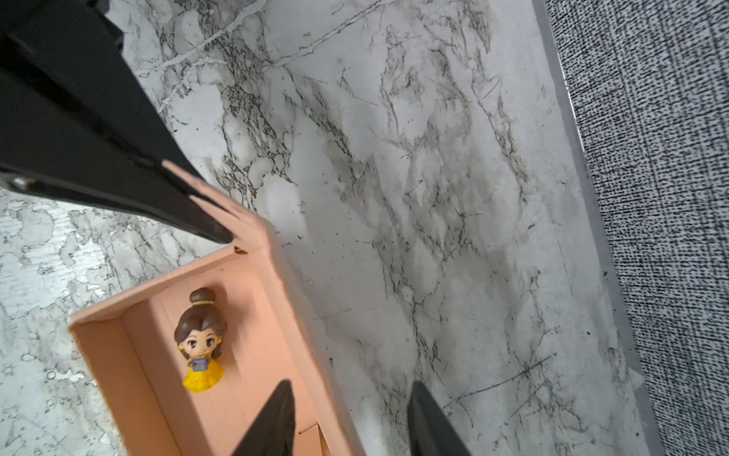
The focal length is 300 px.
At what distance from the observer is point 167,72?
0.235 meters

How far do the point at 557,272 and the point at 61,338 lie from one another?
1.366 ft

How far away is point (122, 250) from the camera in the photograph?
217 millimetres

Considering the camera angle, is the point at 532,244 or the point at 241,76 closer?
the point at 241,76

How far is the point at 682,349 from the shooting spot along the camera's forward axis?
27.1 cm

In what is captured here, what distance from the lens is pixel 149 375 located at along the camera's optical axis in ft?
0.695

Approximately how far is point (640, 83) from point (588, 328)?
21.1cm

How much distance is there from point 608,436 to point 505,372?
12.7 centimetres

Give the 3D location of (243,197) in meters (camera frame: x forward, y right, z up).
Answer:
(0.238, -0.099, 0.023)

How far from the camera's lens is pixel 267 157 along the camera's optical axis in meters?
0.244

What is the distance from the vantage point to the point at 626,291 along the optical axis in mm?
303

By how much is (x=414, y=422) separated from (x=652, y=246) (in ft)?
1.054

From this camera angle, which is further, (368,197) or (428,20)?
(428,20)

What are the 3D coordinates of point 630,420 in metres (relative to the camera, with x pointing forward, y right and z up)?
(0.299, 0.261, -0.177)

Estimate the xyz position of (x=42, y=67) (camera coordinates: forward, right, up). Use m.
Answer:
(0.072, -0.082, 0.038)

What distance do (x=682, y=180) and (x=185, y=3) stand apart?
1.417ft

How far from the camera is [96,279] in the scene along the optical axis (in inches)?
8.32

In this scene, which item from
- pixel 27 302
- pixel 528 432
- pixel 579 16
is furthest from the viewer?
pixel 579 16

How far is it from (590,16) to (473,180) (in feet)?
0.611

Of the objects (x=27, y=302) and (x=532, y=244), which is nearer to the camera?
(x=27, y=302)

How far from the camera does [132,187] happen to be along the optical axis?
0.303ft

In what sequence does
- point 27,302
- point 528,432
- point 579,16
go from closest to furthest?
point 27,302, point 528,432, point 579,16

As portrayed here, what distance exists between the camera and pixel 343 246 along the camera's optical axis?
251 millimetres
